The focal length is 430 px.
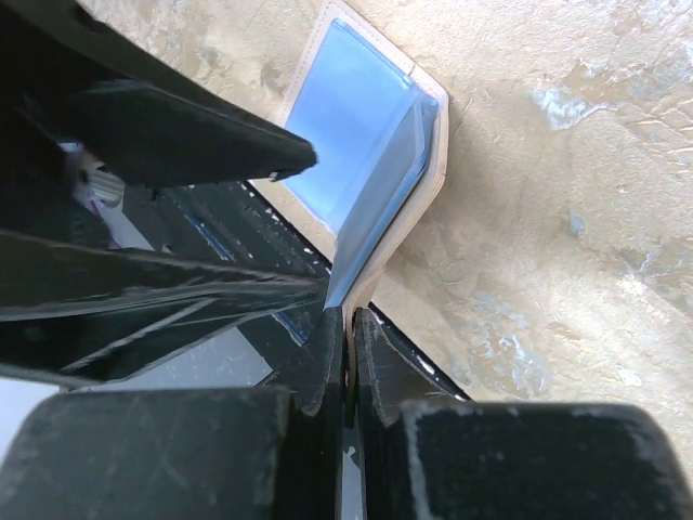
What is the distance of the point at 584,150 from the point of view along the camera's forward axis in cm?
16.4

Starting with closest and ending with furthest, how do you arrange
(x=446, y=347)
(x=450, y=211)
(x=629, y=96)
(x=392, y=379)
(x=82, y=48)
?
(x=392, y=379) → (x=82, y=48) → (x=629, y=96) → (x=450, y=211) → (x=446, y=347)

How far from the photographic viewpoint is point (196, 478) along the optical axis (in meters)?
0.03

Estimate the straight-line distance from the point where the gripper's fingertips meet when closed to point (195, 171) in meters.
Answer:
0.08

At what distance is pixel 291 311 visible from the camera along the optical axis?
298 millimetres

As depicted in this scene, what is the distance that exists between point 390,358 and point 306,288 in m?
0.05

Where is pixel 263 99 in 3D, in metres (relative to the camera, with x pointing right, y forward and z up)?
(-0.055, 0.257, 0.101)

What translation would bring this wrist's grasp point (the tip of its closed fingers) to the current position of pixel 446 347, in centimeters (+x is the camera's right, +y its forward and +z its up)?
(5.1, 8.3, -2.6)

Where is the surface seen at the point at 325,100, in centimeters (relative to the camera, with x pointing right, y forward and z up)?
(-1.6, 22.9, 8.9)

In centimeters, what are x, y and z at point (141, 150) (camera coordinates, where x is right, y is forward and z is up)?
(-7.2, 14.3, 3.9)

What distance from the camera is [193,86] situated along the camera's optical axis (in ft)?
0.43

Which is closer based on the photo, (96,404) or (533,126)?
(96,404)

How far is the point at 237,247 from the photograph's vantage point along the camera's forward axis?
1.029ft

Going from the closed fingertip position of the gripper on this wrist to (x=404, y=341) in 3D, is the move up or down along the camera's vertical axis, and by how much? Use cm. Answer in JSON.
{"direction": "down", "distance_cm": 2.6}

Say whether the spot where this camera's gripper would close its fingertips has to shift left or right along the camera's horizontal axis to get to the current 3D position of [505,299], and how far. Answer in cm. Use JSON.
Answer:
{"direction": "right", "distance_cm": 7.3}

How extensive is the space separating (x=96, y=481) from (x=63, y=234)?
0.423ft

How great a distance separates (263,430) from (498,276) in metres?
0.18

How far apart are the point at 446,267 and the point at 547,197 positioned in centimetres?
6.0

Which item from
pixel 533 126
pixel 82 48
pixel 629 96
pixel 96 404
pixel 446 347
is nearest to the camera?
pixel 96 404

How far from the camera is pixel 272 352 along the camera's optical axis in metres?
0.32

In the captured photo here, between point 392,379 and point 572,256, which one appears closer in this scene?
point 392,379

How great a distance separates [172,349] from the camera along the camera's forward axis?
0.14 m

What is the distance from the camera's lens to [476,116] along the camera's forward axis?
0.607 feet

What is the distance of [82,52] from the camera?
11.1cm

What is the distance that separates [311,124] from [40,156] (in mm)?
139

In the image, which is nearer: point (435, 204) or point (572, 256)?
point (572, 256)

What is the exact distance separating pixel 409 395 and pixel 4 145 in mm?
125
